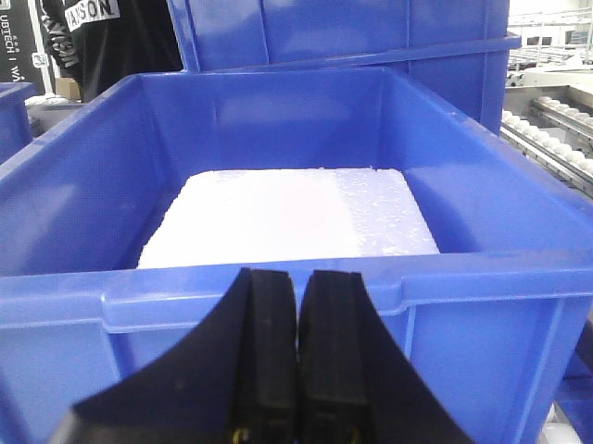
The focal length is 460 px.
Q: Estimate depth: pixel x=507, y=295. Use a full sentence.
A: The distance from the camera to pixel x=507, y=295 is 20.6 cm.
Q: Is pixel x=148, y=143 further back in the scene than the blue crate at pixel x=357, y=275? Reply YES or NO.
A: YES
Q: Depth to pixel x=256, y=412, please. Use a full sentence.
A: The camera sees pixel x=256, y=412 at a depth of 7.3 cm.
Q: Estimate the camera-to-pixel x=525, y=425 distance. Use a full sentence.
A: From where the picture was taken, pixel x=525, y=425 is about 25.6 cm away.
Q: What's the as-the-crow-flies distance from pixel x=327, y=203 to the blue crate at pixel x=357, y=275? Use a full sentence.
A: The segment joining pixel x=327, y=203 and the blue crate at pixel x=357, y=275 has a length of 34.8 cm.
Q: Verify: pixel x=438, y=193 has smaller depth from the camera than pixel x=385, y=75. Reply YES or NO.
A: YES
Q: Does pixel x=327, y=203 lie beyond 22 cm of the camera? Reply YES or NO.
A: YES
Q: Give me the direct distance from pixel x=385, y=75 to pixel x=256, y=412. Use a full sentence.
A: In the real scene, pixel x=385, y=75 and pixel x=256, y=412 are separated by 57.9 cm, point to point.
